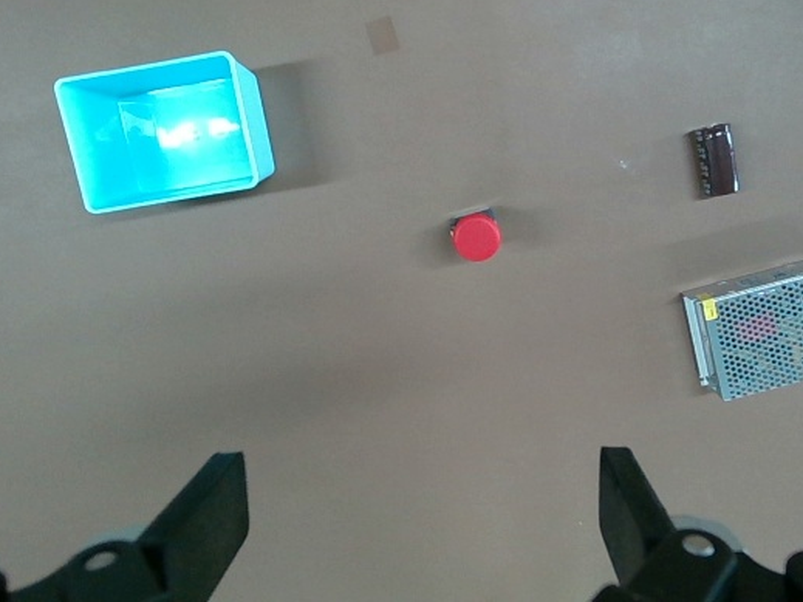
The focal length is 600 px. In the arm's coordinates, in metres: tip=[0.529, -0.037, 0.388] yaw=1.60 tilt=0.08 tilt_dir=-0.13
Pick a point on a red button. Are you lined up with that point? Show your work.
Red button: pixel (475, 231)
Where the gripper would land: (456, 248)
Gap right in the picture ≈ 0.015 m
Gap up in the picture ≈ 0.013 m
Picture right, in the arm's axes = (cos(yaw), sin(yaw)) = (cos(1.60), sin(1.60)) = (-0.029, 1.000)
Picture up, in the arm's axes = (-sin(yaw), cos(yaw)) = (-1.000, -0.029)
Move = gap right · picture right + gap up · picture up = 0.015 · (-0.029, 1.000) + 0.013 · (-1.000, -0.029) = (-0.013, 0.015) m
Target = tip + move = (0.529, -0.037) + (-0.013, 0.015) = (0.516, -0.022) m
Length of the move = √((-0.013)² + 0.015²) = 0.01985 m
Lined up (within 0.02 m)? 0.01985 < 0.02, so yes
